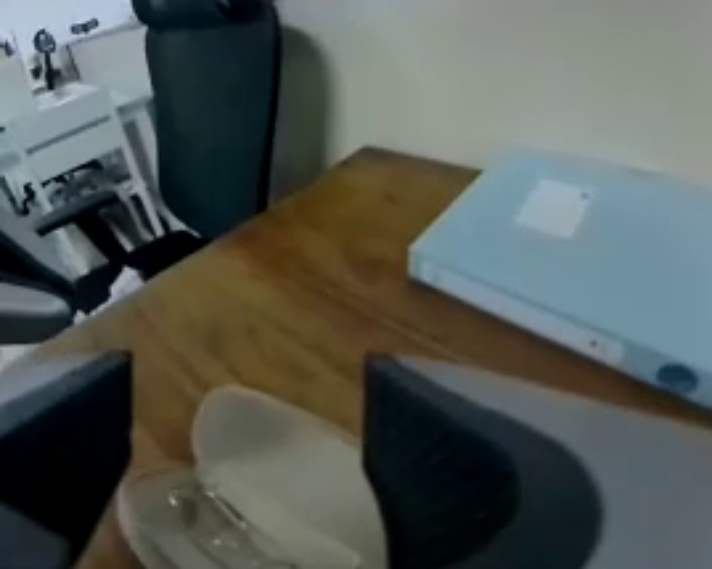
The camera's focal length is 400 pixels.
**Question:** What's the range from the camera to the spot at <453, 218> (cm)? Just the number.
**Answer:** 41.5

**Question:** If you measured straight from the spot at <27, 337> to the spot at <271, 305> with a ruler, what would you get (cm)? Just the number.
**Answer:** 26.6

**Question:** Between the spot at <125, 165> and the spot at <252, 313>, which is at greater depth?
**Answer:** spot at <125, 165>

